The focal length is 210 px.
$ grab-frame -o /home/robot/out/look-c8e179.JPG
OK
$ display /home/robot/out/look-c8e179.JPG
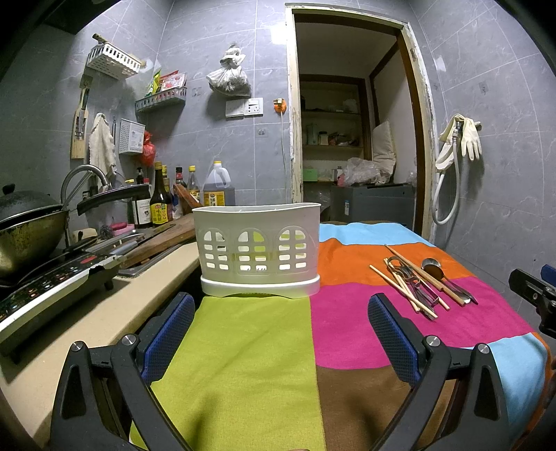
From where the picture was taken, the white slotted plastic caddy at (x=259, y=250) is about 0.280 meters away.
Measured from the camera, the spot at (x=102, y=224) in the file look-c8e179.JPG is 0.636 meters away.
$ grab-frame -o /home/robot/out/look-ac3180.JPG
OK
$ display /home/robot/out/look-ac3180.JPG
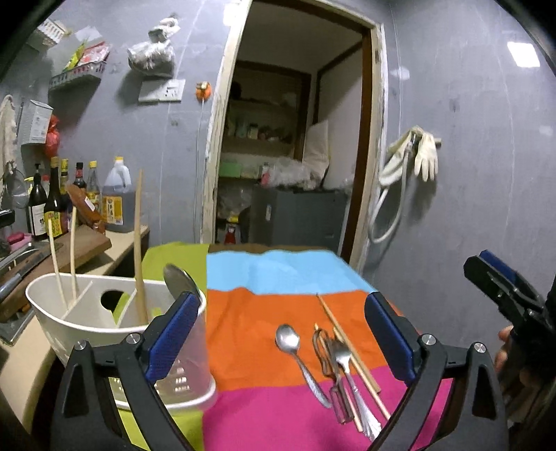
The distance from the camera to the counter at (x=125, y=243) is 0.509 meters.
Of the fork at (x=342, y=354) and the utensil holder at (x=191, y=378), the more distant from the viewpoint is the fork.
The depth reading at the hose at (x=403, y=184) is 0.770 meters.
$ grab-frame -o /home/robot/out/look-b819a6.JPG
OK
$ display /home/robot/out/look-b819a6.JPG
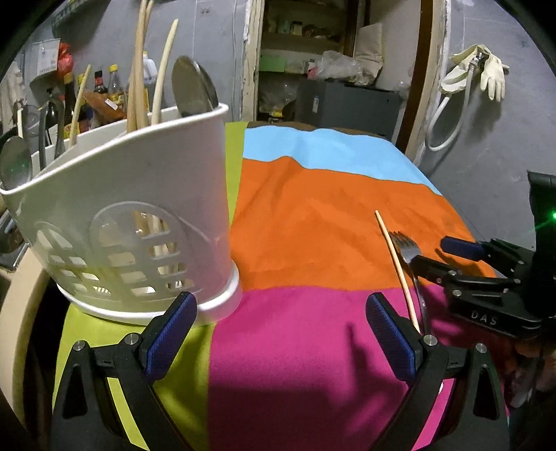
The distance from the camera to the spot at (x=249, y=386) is 0.103 meters.
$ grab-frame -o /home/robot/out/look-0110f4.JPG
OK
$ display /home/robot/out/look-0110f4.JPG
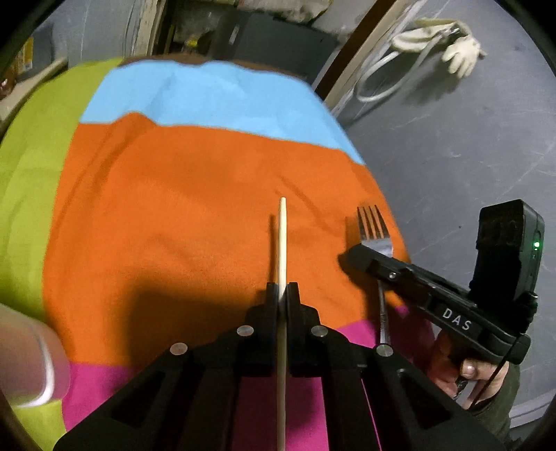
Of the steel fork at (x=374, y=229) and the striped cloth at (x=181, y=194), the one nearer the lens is the striped cloth.
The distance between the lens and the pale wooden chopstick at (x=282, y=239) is 0.144 meters.
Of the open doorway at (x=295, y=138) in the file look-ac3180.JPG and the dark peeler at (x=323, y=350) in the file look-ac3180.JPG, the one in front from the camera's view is the dark peeler.
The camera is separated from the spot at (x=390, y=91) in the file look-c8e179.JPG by 1.346 meters.
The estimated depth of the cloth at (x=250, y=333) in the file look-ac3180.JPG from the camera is 0.278 meters.
